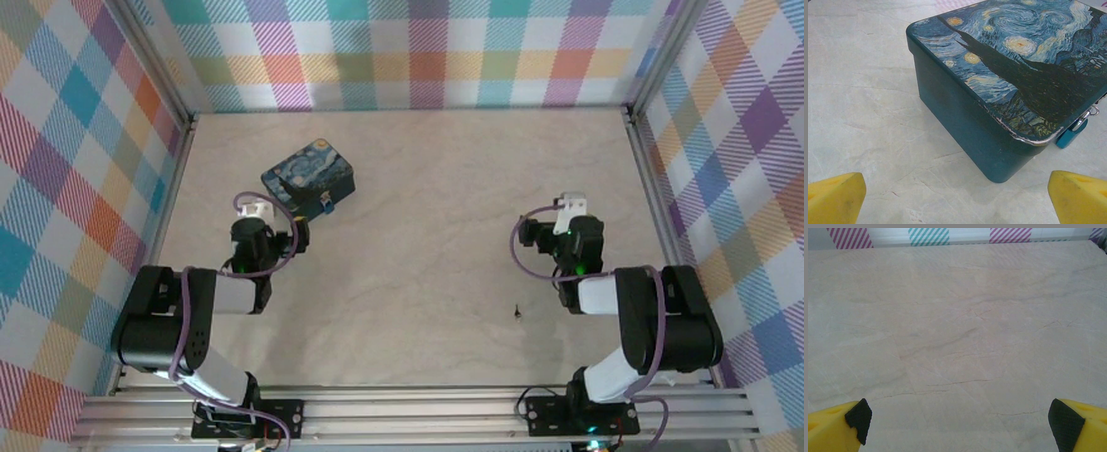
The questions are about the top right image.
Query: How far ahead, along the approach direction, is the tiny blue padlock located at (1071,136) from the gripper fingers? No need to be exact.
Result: 6 centimeters
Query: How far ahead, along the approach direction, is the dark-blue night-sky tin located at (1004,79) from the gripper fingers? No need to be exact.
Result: 4 centimeters
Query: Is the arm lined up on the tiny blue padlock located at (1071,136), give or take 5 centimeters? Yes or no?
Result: no
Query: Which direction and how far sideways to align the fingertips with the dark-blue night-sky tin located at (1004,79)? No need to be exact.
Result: right by 3 centimeters
